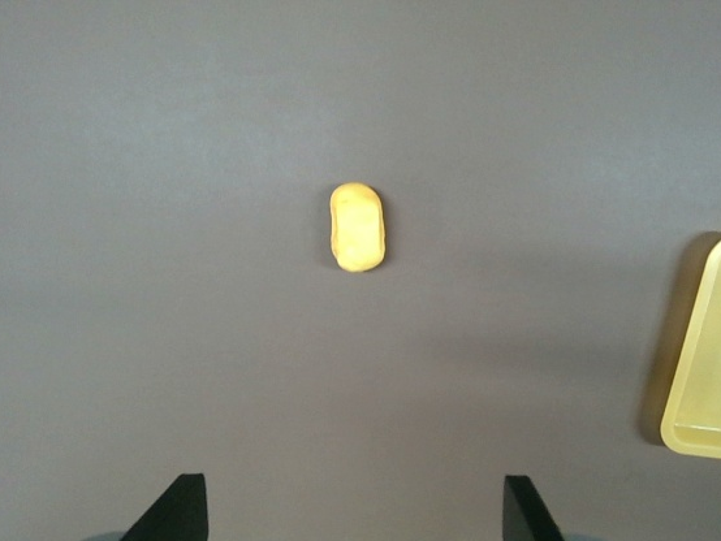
sensor-to-oblong yellow potato at (355, 208) distance - 0.500 meters
grip width for the oblong yellow potato at (355, 208) - 0.051 meters
the oblong yellow potato at (355, 208) maximum length - 0.089 meters
